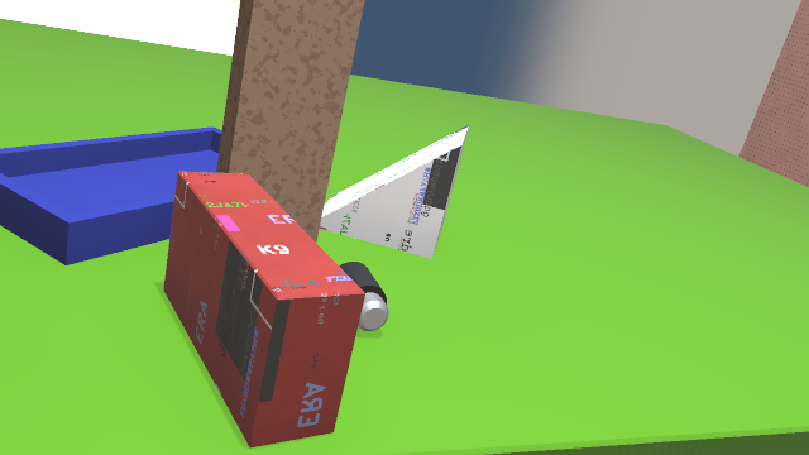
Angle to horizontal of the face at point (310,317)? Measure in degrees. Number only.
90
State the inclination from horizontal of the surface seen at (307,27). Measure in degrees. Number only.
90
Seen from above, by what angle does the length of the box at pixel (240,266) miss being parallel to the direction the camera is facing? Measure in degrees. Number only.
36
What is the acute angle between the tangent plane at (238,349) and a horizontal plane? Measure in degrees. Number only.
90
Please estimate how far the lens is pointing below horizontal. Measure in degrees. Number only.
20
